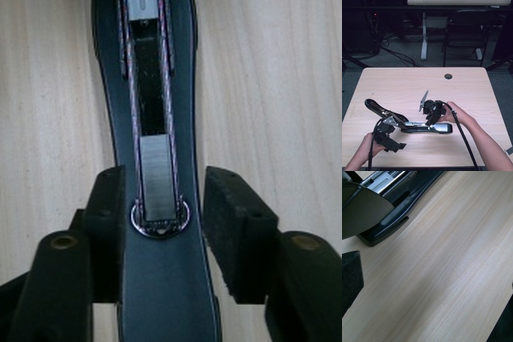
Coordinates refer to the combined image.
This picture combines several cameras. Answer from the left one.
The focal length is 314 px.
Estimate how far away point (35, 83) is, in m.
0.17
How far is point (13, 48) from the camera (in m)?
0.17
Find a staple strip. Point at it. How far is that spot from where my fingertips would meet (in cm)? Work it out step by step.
Where the fingertips would meet: at (162, 197), depth ~ 11.2 cm
Staple strip: at (156, 176), depth ~ 12.5 cm
Ahead = object depth - fingertip depth = 12.5 - 11.2 = 1.3 cm
Right of the fingertips ~ -0.1 cm
Down from the fingertips ~ -0.7 cm
Straight-line distance = sqrt(ahead**2 + right**2 + down**2) = sqrt(1.3**2 + (-0.1)**2 + (-0.7)**2) = 1.5 cm
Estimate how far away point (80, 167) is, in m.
0.17
